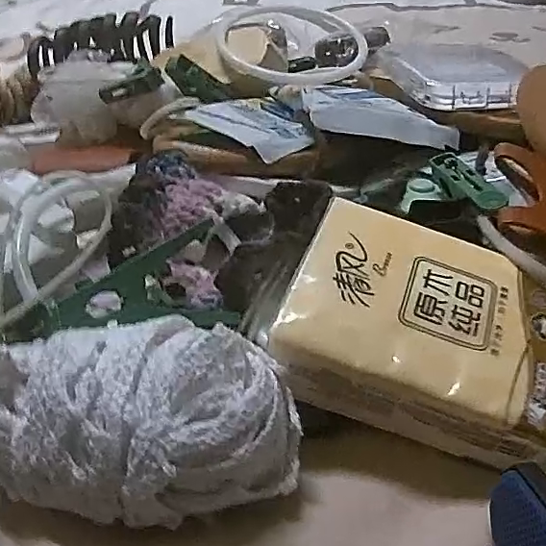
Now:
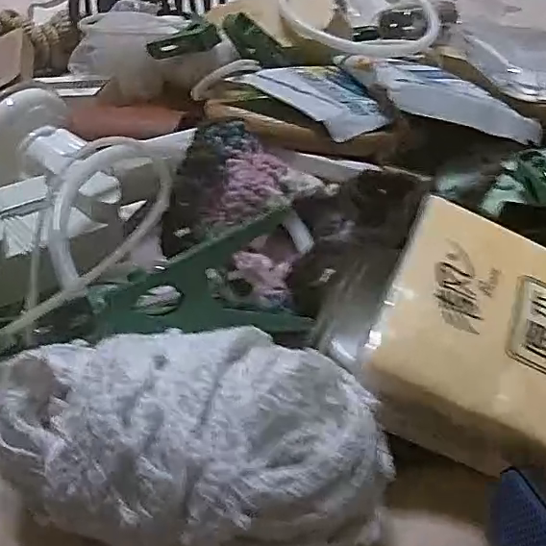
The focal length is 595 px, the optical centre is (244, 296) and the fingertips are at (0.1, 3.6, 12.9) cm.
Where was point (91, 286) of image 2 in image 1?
[47, 297]
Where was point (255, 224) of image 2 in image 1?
[182, 234]
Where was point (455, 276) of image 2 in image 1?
[350, 261]
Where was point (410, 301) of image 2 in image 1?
[311, 285]
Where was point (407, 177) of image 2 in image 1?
[316, 185]
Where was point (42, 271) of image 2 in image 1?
[7, 288]
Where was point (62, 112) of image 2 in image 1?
[24, 157]
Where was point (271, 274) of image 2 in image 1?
[207, 281]
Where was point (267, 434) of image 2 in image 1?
[185, 394]
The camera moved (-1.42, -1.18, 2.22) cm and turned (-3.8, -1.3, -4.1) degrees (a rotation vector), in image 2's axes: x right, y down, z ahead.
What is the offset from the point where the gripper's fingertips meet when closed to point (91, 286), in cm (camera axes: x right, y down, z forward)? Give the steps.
Match in image 1: (47, 297)
Lens distortion: small
Without the rotation = (47, 297) rotated by (3.8, 1.3, 4.1) degrees = (63, 244)
Disparity in y = 244 - 286 = -42 px
Pixels from centre = 244 - 296 = -52 px
Depth = (focal length * move down - pixels from centre * move ahead) / disparity = (595 * (-1.18) - (-52) * 2.22) / (-42) = (-702.1 - (-115.44)) / (-42) = -586.66 / (-42) = 14.0 cm
Right of the camera = (x - centre x) * depth / focal length = (91 - 244) * 14.0 / 595 = -3.6 cm
Down from the camera = (y - centre y) * depth / focal length = (286 - 296) * 14.0 / 595 = -0.2 cm
From the fingertips = (right, down, depth) - fingertips = (-3.6, -0.2, 14.0) - (0.1, 3.6, 12.9) = (-3.7, -3.8, 1.1) cm
If I closed now, would that point be between the fingertips? no
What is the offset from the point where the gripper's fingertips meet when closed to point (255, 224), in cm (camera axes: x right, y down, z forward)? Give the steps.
Match in image 1: (182, 234)
Lens distortion: small
Without the rotation = (182, 234) rotated by (3.8, 1.3, 4.1) degrees = (201, 190)
Disparity in x = 201 - 255 = -54 px
Pixels from centre = 201 - 244 = -43 px
Depth = (focal length * move right - pixels from centre * move ahead) / disparity = (595 * (-1.42) - (-43) * 2.22) / (-54) = (-844.9 - (-95.46)) / (-54) = -749.44 / (-54) = 13.9 cm
Right of the camera = (x - centre x) * depth / focal length = (255 - 244) * 13.9 / 595 = 0.3 cm
Down from the camera = (y - centre y) * depth / focal length = (224 - 296) * 13.9 / 595 = -1.7 cm
From the fingertips = (right, down, depth) - fingertips = (0.3, -1.7, 13.9) - (0.1, 3.6, 12.9) = (0.2, -5.3, 1.0) cm
If I closed now, would that point be between the fingertips? no
